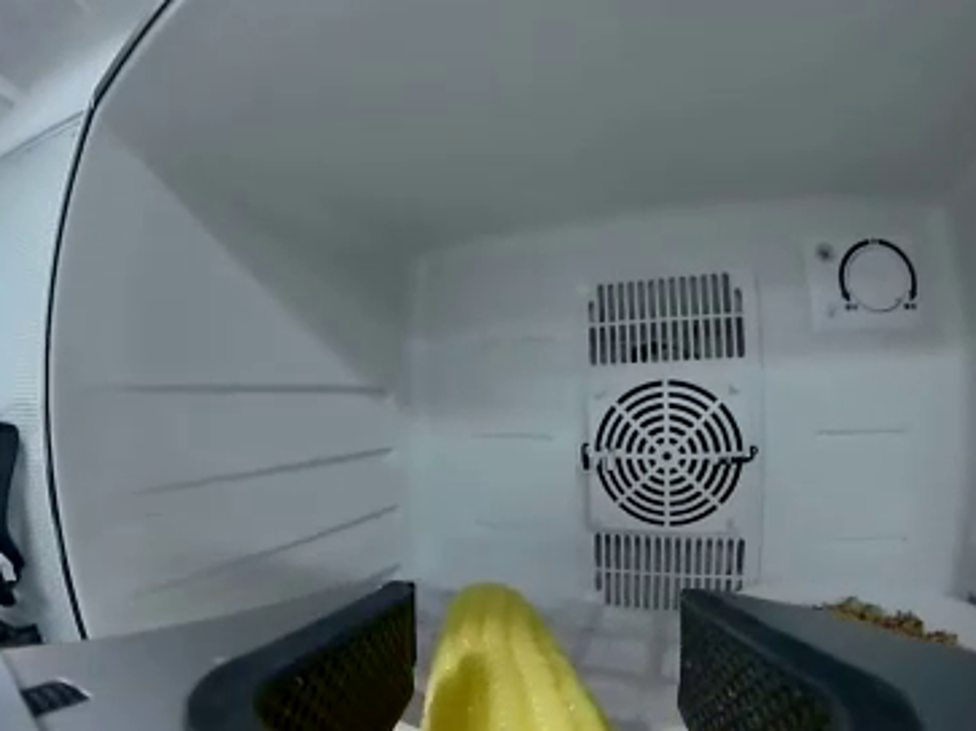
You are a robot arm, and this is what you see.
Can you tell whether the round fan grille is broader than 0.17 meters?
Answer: no
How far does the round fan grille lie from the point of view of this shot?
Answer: 0.211 meters
